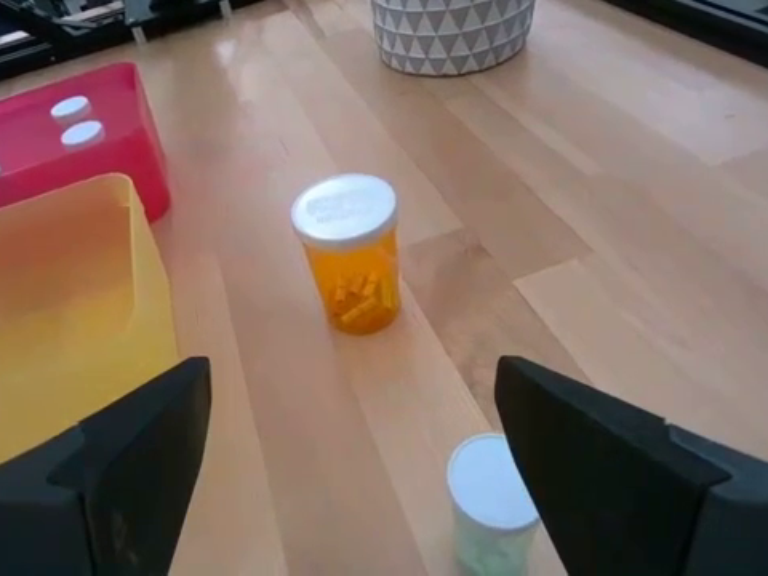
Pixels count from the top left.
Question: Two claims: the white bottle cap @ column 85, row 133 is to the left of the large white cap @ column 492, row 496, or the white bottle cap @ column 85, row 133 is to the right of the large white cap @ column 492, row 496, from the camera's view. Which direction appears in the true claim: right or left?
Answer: left

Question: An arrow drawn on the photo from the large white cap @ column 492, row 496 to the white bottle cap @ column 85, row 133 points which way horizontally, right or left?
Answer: left

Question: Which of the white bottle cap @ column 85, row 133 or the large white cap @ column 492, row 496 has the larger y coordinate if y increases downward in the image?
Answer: the large white cap

